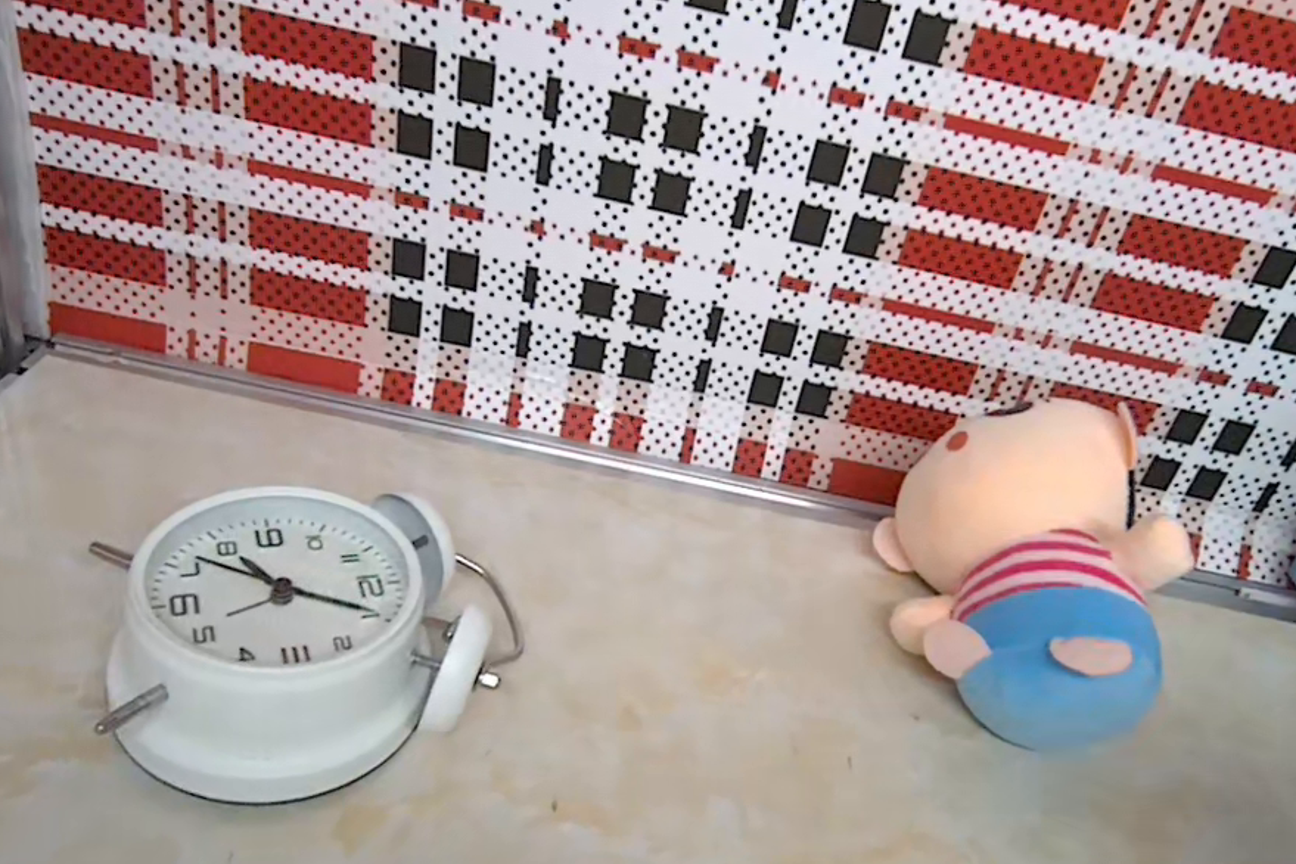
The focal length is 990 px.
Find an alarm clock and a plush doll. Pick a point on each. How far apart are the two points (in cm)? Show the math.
Alarm clock: at (274, 677), depth ≈ 32.7 cm
Plush doll: at (1012, 524), depth ≈ 45.6 cm
Gap across the image ≈ 28.9 cm
Depth gap = 45.6 - 32.7 = 12.9 cm
Straight-line distance = sqrt(gap across the image^2 + depth gap^2) = sqrt(28.9^2 + 12.9^2) = 31.6 cm
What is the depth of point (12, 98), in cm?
51.5
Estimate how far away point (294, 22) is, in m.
0.496
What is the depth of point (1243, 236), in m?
0.540
